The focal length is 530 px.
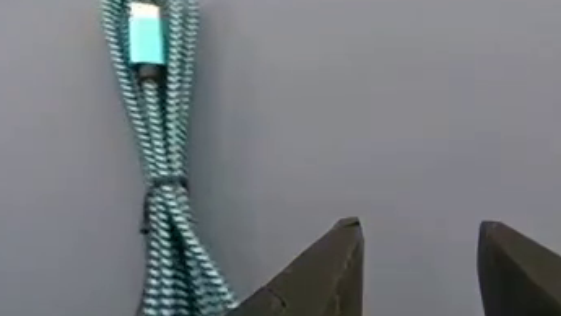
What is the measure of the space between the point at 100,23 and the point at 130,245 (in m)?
0.09

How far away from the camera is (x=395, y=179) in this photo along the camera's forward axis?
0.529 feet

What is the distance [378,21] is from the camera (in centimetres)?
18.9

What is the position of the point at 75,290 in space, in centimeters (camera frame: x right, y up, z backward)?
(-5.6, -3.7, -16.0)

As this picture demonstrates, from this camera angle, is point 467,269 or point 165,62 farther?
point 165,62

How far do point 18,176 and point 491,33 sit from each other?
16.4 centimetres

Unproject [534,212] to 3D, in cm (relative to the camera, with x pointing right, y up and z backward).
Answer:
(7.7, -1.7, -15.0)

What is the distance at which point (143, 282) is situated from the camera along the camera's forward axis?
15.8cm

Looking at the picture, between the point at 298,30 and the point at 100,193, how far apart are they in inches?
3.36

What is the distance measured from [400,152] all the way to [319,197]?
0.03 meters

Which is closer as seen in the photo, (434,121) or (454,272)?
(454,272)

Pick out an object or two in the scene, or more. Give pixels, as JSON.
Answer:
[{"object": "teal cable", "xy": [161, 162]}]

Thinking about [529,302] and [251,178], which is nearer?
[529,302]

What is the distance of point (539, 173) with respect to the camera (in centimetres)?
15.5

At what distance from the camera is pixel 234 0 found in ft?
0.66

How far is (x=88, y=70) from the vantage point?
19.5 centimetres

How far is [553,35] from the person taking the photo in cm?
17.7

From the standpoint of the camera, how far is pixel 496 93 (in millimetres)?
169
